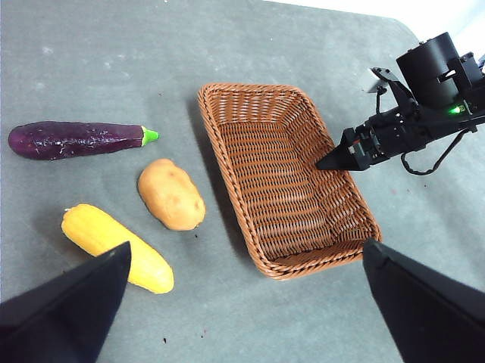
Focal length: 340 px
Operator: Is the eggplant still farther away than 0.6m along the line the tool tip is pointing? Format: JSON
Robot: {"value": false}
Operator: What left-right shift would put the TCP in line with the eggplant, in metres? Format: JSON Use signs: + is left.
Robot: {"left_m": 0.204}
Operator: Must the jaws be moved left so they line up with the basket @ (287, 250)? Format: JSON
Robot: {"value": false}
